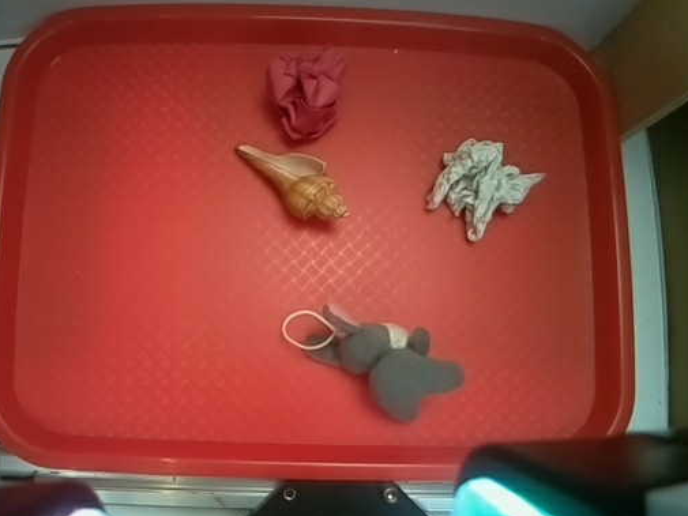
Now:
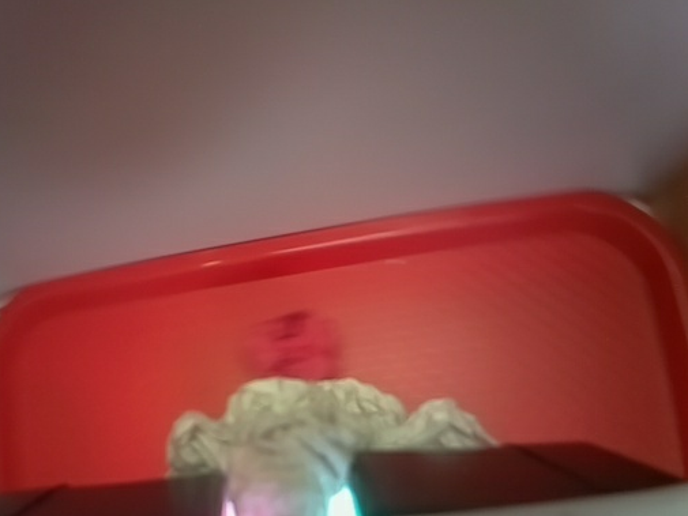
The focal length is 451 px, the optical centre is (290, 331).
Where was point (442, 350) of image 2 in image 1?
[416, 122]
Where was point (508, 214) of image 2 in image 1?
[485, 29]
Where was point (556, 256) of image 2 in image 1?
[515, 74]
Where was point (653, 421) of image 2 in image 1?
[569, 210]
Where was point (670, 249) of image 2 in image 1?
[601, 80]
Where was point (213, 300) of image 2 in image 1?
[234, 51]
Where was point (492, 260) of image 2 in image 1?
[466, 65]
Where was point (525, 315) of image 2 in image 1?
[484, 110]
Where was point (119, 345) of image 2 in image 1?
[145, 73]
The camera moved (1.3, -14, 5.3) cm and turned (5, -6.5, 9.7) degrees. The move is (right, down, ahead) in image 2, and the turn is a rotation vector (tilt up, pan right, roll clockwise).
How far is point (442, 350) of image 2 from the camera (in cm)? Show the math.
Same point in image 1: (416, 122)
Lens distortion: small
Without the rotation = (416, 122) rotated by (-5, 6.5, -9.7) degrees = (433, 140)
Parallax in y = 140 - 350 = -210 px
Pixels from centre = 140 - 331 = -191 px
Depth = (focal length · move down - pixels from centre · move ahead) / parallax = (451 · (-14) - (-191) · 5.3) / (-210) = (-6314 - (-1012.3)) / (-210) = -5301.7 / (-210) = 25.2 cm
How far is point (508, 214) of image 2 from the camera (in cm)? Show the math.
Same point in image 1: (485, 29)
Lens distortion: too large to triangulate
Estimated depth ≈ 24.0 cm
